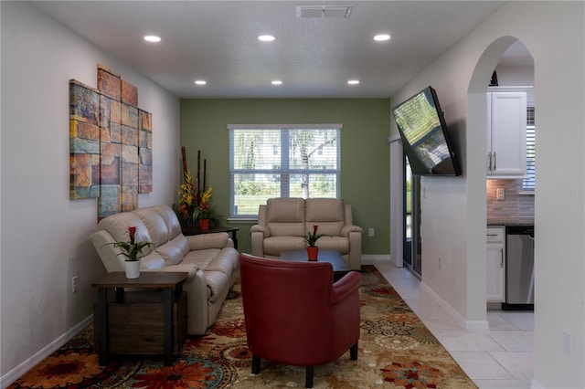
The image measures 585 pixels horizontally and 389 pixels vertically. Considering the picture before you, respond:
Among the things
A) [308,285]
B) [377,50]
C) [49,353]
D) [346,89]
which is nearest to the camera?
[308,285]

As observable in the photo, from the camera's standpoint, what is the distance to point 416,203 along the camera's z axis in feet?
19.6

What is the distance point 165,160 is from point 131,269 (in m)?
3.20

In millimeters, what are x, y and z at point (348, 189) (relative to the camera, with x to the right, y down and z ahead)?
(863, -77, 6953)

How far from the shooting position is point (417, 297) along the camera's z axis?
487 cm

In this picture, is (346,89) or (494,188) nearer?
(494,188)

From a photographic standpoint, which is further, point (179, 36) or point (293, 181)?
point (293, 181)

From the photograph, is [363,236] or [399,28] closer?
[399,28]

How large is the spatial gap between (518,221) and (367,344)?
78.6 inches

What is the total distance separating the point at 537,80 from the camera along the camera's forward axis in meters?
2.68

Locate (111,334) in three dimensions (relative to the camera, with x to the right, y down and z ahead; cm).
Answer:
(-123, 95, 308)

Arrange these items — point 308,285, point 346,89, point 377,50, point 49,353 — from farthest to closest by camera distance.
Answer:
point 346,89 → point 377,50 → point 49,353 → point 308,285

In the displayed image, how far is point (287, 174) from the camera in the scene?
7.00 m

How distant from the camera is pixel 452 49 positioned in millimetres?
4102

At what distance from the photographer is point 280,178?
23.0 feet

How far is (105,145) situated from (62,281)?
1262 mm

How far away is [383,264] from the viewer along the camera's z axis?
6.69 m

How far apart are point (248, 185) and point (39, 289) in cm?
407

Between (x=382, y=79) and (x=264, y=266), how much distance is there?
3636 millimetres

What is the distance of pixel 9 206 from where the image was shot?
2832 millimetres

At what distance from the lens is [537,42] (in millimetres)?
2670

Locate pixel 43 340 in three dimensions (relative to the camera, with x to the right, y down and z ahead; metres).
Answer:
(-1.76, 1.03, 3.20)

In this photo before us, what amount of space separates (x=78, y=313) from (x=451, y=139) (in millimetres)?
3607
